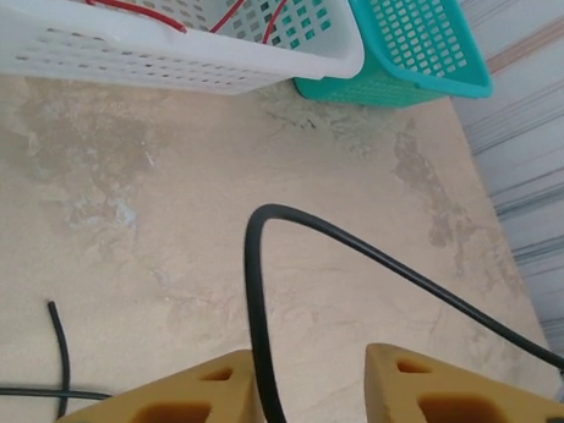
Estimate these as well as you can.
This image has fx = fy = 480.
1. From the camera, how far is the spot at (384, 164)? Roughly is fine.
20 inches
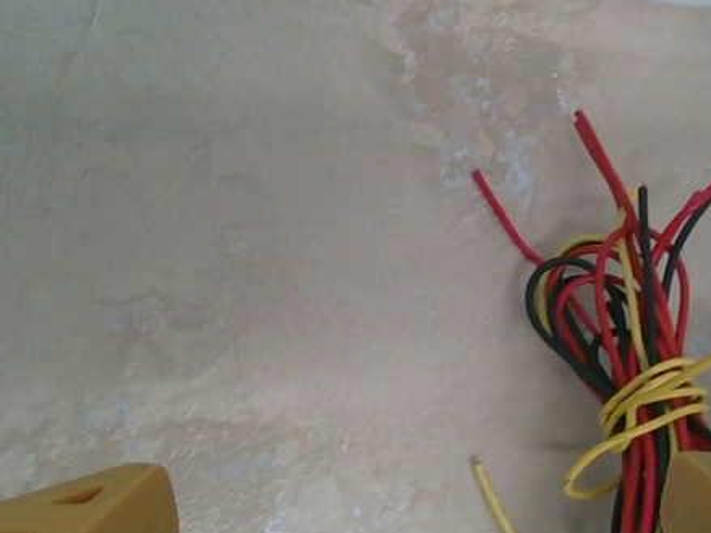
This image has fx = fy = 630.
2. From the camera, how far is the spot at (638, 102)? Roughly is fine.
11 inches
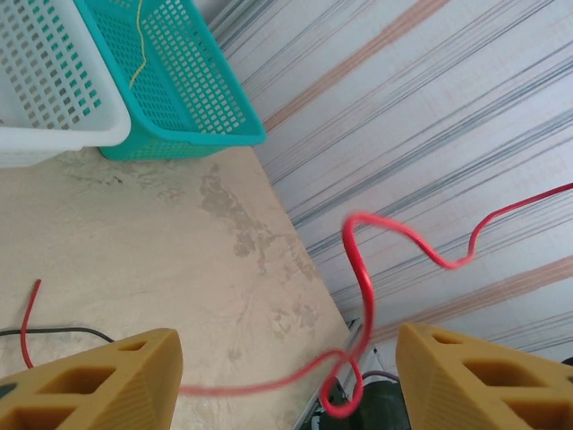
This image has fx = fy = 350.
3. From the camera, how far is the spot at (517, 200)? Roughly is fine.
24 inches
